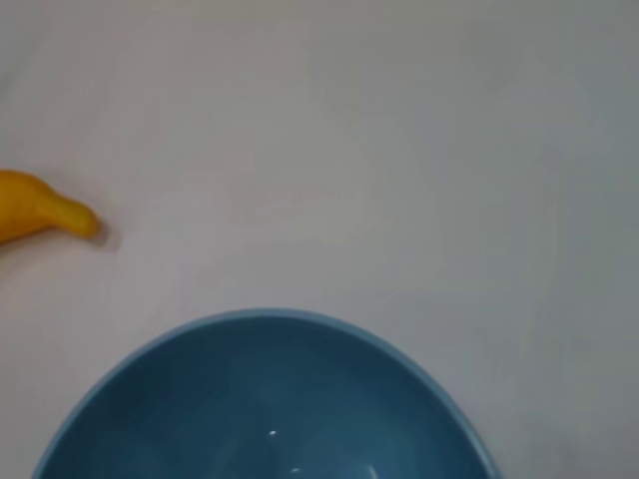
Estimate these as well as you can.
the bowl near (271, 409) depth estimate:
227mm
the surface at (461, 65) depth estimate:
298mm
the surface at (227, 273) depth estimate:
278mm
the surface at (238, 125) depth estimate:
309mm
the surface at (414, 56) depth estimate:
305mm
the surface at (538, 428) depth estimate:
233mm
